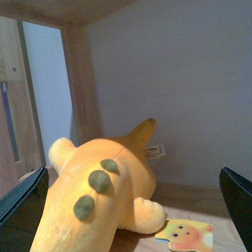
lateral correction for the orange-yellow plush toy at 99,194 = left
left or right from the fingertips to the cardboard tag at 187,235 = right
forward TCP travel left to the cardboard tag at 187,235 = 96 millimeters
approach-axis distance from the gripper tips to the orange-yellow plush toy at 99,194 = 85 millimeters
